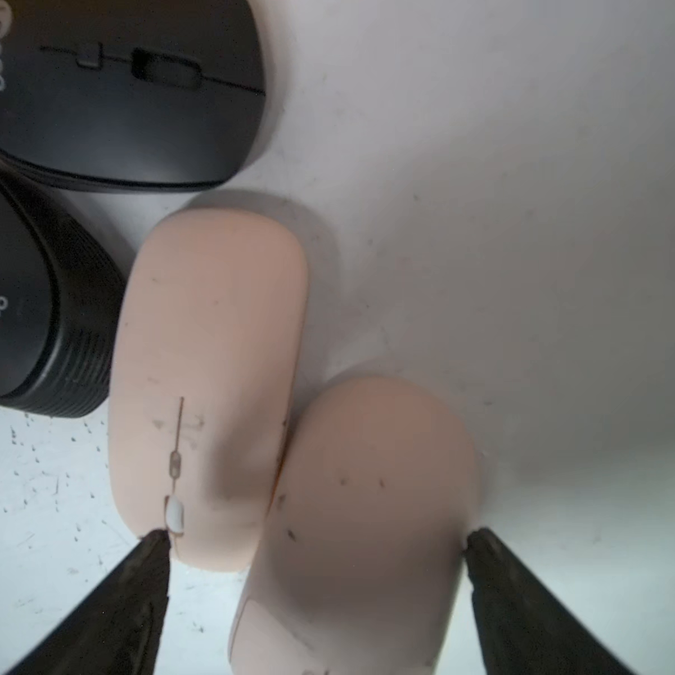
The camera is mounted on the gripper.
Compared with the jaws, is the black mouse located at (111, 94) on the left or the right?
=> The black mouse located at (111, 94)? left.
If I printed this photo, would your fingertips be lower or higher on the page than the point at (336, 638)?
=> The fingertips are higher in the photo.
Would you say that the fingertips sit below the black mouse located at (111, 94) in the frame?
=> Yes.
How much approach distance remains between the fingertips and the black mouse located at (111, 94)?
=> Approx. 51 millimeters.
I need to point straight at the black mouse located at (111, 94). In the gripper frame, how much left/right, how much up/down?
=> Shift 56 millimeters left and 96 millimeters up.
